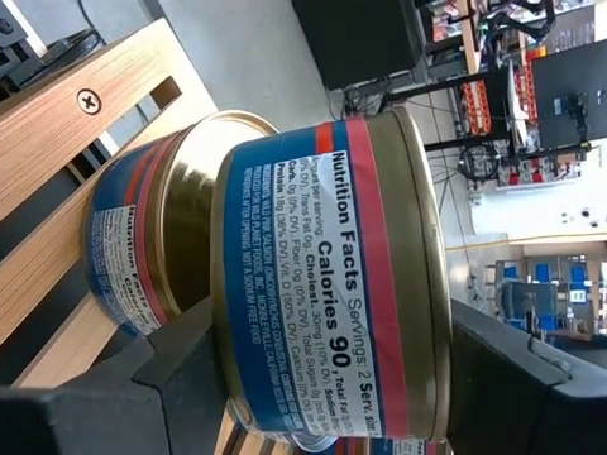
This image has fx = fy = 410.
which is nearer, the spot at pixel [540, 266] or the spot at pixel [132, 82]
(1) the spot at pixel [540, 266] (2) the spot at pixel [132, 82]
2
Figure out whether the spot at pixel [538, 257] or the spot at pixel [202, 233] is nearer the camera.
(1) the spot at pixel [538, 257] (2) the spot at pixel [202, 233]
2
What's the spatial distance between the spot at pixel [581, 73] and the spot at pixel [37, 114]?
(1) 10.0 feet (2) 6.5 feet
1
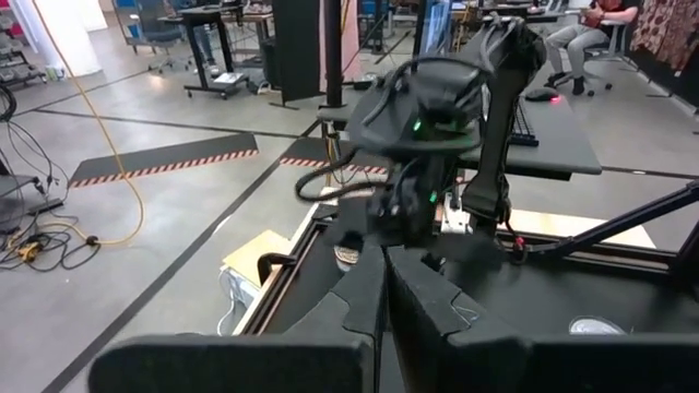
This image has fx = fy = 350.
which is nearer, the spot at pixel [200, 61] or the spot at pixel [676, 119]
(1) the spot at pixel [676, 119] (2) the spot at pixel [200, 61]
1
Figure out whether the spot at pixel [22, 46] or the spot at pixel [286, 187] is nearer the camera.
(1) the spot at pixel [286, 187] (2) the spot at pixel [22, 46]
1
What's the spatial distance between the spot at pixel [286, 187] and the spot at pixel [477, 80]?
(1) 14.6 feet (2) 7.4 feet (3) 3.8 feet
2
